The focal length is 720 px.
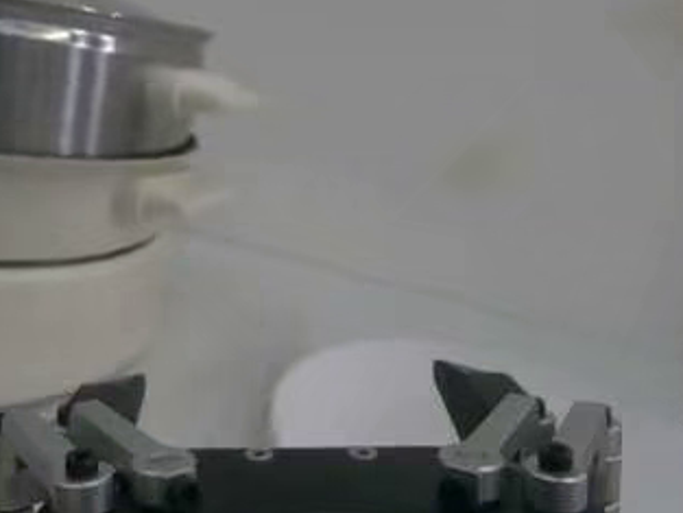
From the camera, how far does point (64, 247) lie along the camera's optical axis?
0.367 metres

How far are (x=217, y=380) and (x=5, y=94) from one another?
0.812 feet

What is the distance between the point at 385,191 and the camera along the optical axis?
2.490 ft

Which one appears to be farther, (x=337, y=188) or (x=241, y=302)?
(x=337, y=188)

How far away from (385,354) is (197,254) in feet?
0.871

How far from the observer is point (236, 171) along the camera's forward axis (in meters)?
0.764

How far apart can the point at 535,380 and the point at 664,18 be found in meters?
0.369

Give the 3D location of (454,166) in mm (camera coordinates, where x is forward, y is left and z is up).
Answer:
(749, -113, 92)

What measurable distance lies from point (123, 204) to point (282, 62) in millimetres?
395

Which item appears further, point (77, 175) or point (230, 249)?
point (230, 249)

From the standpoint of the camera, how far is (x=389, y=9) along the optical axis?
28.16 inches

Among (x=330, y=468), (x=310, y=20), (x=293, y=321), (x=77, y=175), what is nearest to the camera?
(x=330, y=468)

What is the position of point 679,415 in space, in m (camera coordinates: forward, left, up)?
(0.630, -0.275, -0.129)

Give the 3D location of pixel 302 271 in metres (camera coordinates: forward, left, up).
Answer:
(0.745, 0.043, -0.015)

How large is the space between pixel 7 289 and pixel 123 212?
7.3 centimetres

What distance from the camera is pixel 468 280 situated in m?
0.776

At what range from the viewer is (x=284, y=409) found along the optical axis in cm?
42.4

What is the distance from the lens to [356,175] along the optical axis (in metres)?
0.757

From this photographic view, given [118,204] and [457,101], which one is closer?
[118,204]

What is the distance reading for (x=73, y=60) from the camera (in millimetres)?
330

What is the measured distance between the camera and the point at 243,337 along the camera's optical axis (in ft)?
1.852

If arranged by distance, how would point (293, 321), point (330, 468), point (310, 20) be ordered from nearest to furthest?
1. point (330, 468)
2. point (293, 321)
3. point (310, 20)

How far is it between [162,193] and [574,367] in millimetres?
442
